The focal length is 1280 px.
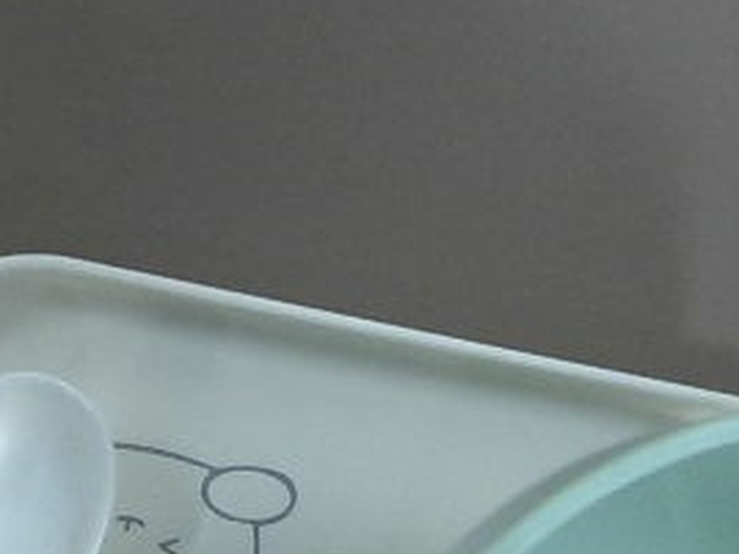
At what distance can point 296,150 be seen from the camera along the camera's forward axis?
259mm

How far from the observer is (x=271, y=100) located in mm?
257

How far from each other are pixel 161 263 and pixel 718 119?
0.119 metres

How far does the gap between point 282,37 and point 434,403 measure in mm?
81

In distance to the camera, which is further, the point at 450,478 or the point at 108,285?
the point at 450,478

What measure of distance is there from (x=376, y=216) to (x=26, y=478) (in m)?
0.087

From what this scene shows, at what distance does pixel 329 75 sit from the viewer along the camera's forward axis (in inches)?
10.18

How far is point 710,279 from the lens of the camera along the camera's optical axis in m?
0.279

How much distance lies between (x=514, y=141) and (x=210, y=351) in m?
0.075

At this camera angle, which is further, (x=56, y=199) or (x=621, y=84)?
(x=621, y=84)

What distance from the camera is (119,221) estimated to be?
0.829ft

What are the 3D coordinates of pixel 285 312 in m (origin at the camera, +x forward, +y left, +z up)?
(0.253, 0.017, -0.007)

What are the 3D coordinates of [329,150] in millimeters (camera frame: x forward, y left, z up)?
(260, 8, 26)

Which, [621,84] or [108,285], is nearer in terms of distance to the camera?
[108,285]

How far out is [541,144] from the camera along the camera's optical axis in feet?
0.881

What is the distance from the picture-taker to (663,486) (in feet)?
0.646

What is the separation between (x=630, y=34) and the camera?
270 mm

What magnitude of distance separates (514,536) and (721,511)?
0.106 feet

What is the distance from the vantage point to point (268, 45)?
25.5 centimetres

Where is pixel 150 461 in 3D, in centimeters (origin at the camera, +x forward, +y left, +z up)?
(25.6, 4.4, -3.7)

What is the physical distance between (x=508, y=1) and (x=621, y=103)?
0.032m
